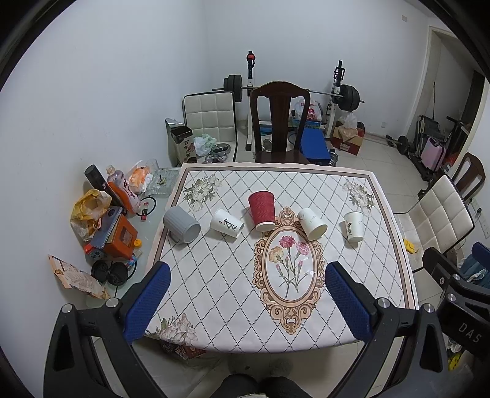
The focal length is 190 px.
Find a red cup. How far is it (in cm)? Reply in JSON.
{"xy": [261, 200], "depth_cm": 58.0}
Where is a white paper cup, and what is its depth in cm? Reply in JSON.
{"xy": [314, 226], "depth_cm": 52.7}
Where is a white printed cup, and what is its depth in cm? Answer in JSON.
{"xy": [354, 226], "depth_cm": 53.2}
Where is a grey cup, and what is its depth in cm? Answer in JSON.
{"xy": [182, 226], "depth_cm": 53.2}
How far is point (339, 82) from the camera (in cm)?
158.1
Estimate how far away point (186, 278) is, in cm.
50.8
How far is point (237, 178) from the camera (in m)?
0.752
